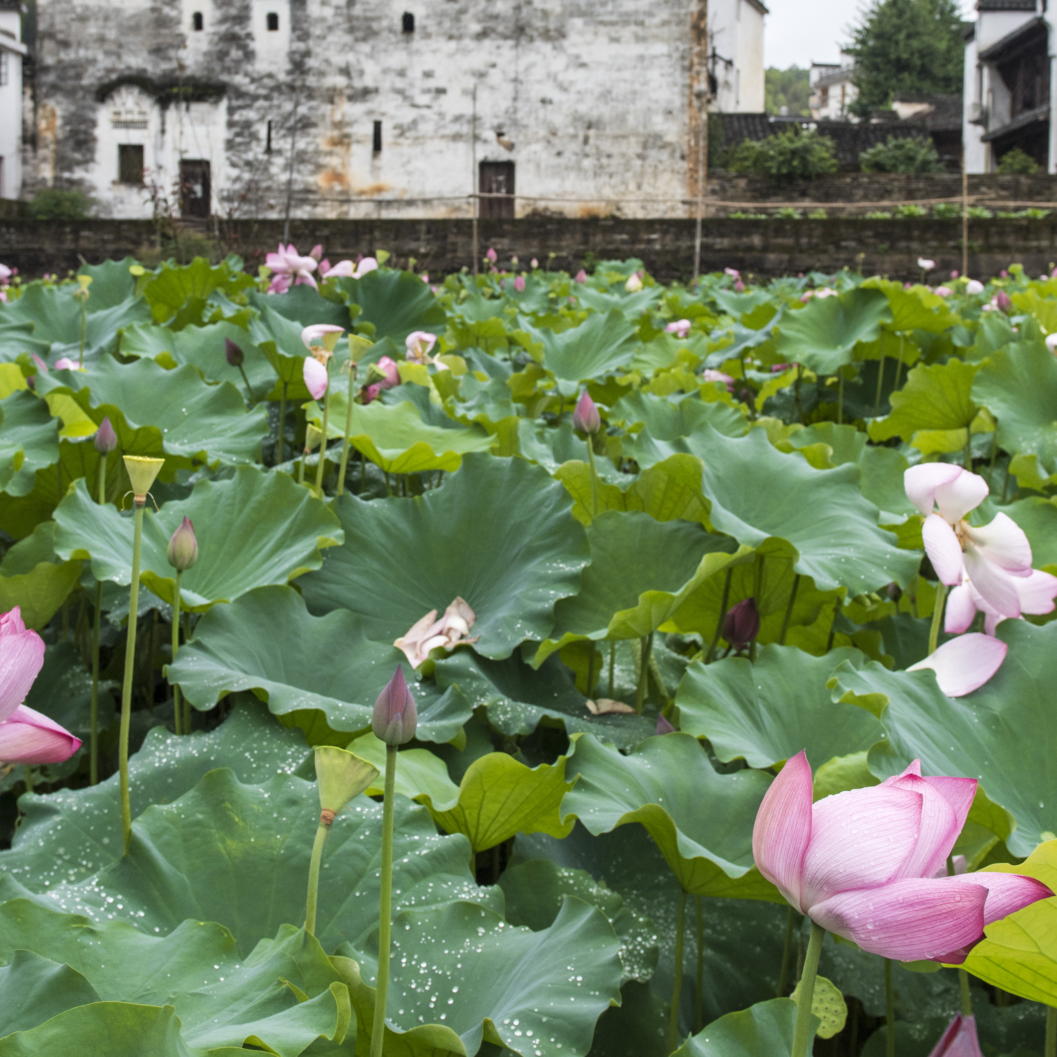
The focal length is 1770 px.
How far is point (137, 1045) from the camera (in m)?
1.197
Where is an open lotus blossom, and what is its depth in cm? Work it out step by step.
Position in the image: (882, 863)
Opposite edges: (759, 812), (1011, 913)
Size in the image = √((1011 - 759)² + (913 - 812)²) = 271 px
True size ≈ 17.2 cm
Depth = focal length × true size / size in the image = 1770 × 17.2 / 271 = 112.3 cm
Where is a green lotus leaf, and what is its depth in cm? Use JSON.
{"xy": [153, 782], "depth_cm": 202.4}
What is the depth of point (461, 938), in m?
1.640
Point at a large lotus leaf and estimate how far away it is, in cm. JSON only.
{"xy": [141, 971], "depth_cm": 147.9}
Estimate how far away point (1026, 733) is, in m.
1.931
